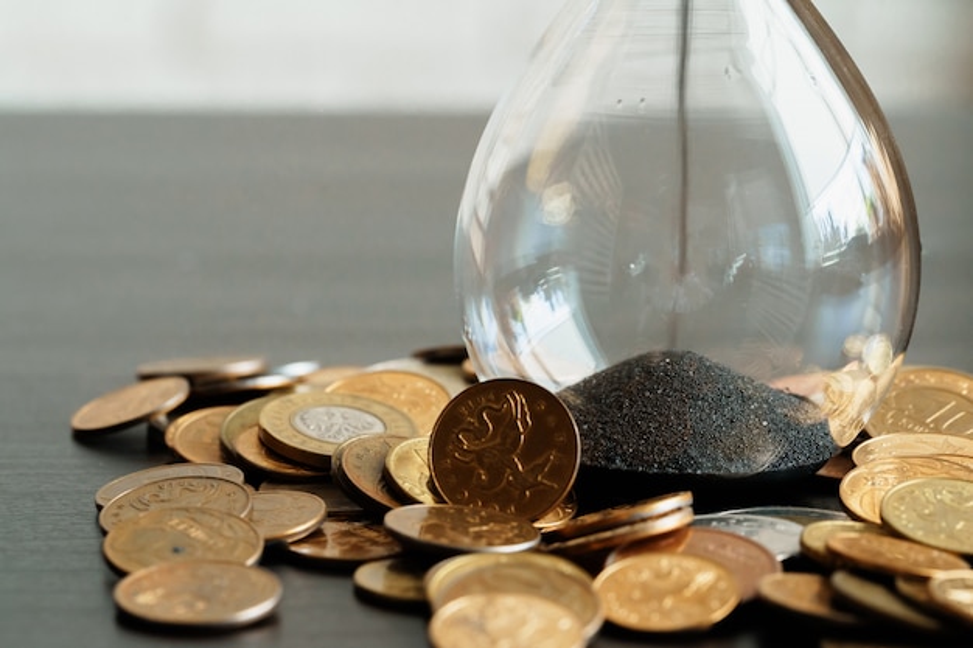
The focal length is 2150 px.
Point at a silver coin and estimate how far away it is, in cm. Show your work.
Pixel: (759, 530)
Edges: (697, 516), (799, 541)
Size in pixels = √((799 − 697)² + (541 − 516)²) = 105 px
Physical size ≈ 1.6 cm
Depth = focal length × physical size ÷ size in pixels = 2150 × 1.6 ÷ 105 = 32.8 cm
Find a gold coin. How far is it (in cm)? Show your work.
Pixel: (518, 581)
Edges: (429, 569), (597, 594)
Size in pixels = √((597 − 429)² + (594 − 569)²) = 170 px
Physical size ≈ 2.4 cm
Depth = focal length × physical size ÷ size in pixels = 2150 × 2.4 ÷ 170 = 30.4 cm
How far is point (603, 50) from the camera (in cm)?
34.9
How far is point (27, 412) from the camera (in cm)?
43.5
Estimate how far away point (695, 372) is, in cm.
35.0
